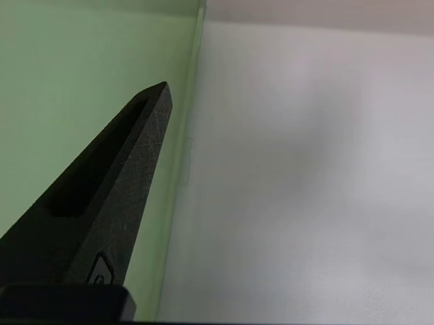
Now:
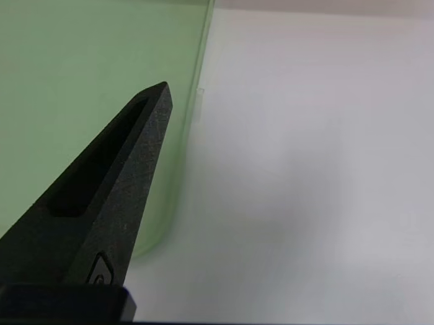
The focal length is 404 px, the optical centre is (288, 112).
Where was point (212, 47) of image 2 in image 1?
[204, 80]
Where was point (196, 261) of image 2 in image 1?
out of view
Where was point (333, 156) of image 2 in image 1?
[354, 235]
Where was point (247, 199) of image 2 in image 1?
[249, 293]
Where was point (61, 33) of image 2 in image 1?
[10, 58]
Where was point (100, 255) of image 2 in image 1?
on the gripper
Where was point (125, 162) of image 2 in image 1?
on the gripper
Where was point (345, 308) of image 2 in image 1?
out of view
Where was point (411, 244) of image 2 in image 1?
out of view
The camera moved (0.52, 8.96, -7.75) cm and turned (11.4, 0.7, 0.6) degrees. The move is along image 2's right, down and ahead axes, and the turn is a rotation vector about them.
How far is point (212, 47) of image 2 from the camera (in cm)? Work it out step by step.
Same point in image 1: (204, 80)
Lens distortion: small
With the camera's turn undone = (204, 80) rotated by (-11.4, -0.7, -0.6) degrees = (199, 162)
Parallax in y = 162 - 47 = 115 px
Pixels from centre = 162 - 112 = 50 px
Depth = (focal length * move down - pixels from centre * move ahead) / parallax = (404 * 8.96 - 50 * (-7.75)) / 115 = (3619.84 - (-387.5)) / 115 = 4007.34 / 115 = 34.8 cm
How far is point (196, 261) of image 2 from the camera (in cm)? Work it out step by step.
Same point in image 1: out of view, so can't triangulate
Estimated depth: about 26.8 cm
